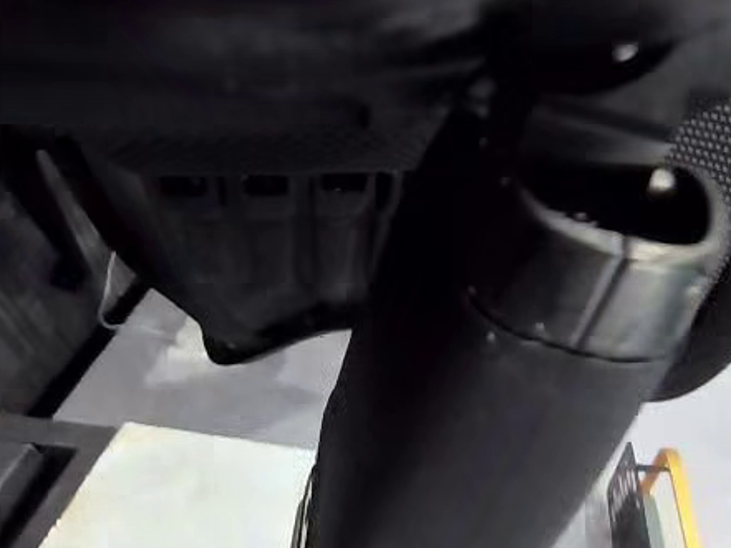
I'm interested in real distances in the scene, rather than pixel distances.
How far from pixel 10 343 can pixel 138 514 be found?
0.688 meters

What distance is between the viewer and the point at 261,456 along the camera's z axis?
21.1 centimetres

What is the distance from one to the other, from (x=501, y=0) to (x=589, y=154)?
0.058 ft

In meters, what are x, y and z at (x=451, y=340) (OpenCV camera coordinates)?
(0.008, 0.006, 0.048)

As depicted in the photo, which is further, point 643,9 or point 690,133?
point 690,133

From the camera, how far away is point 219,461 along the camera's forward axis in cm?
21.1

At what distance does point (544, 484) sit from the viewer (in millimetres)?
53

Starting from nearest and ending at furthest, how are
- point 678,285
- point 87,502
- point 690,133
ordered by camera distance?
point 678,285
point 87,502
point 690,133

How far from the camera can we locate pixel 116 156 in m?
0.073

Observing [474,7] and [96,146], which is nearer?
[474,7]

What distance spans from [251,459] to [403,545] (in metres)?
0.170

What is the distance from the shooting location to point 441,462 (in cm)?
5.2

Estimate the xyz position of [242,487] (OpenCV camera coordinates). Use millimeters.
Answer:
(-51, 89, 199)

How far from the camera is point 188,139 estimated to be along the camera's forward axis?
0.068 meters

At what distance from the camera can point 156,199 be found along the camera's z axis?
0.305 ft

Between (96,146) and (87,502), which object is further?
(87,502)

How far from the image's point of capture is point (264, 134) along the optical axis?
6.5 centimetres

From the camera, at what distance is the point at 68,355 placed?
2.650 ft

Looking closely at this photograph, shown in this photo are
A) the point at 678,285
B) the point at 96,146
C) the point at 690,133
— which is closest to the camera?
the point at 678,285

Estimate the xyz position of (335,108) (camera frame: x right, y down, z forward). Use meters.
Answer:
(-0.003, -0.018, 0.058)

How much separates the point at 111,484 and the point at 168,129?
0.201 meters

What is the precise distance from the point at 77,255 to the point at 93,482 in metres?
0.699
